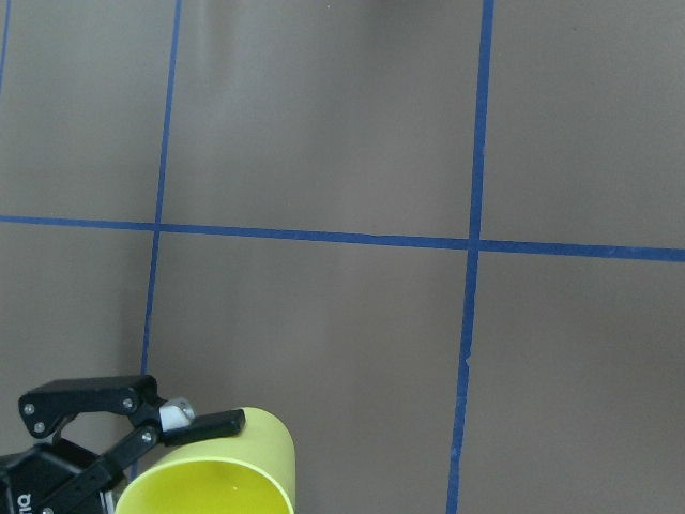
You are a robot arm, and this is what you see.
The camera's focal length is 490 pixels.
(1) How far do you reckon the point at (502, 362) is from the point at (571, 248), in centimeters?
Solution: 11.3 cm.
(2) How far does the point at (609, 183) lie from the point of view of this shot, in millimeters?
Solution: 400 mm.
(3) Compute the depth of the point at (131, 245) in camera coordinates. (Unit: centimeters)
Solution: 65.6 cm.
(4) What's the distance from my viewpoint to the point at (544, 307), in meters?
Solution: 0.417 m.
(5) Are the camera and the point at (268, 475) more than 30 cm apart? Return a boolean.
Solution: False
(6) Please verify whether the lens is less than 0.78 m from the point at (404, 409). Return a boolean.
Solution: True
